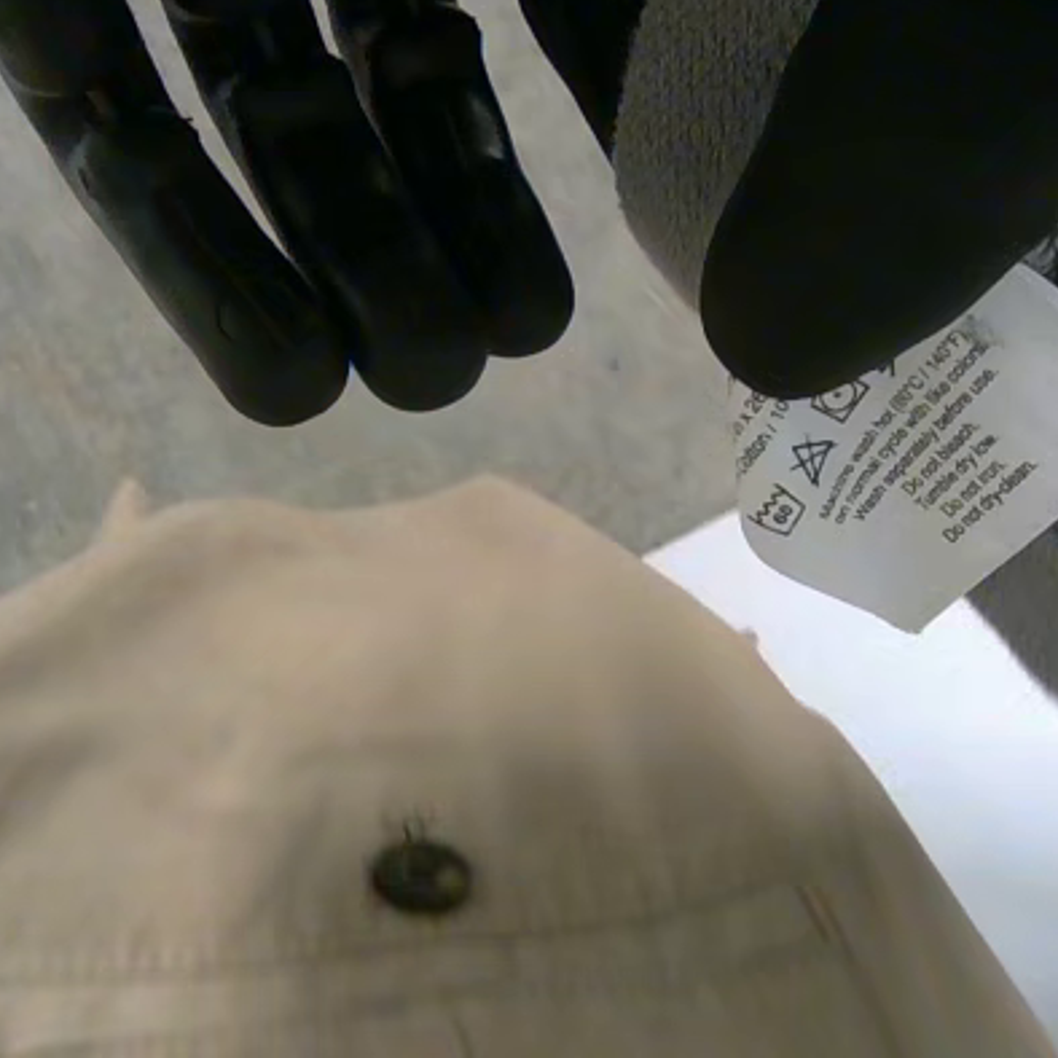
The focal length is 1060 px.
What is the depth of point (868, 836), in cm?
18.0
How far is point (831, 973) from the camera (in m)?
0.154
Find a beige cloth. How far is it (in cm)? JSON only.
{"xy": [342, 817], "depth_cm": 17.9}
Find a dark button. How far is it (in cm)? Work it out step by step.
Pixel: (420, 871)
Edge pixels: (371, 878), (468, 878)
Apparent size = 468 − 371 = 97 px
Physical size ≈ 1.5 cm
Depth = focal length × physical size / apparent size = 1060 × 1.5 / 97 = 16.4 cm
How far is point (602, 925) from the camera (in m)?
0.160
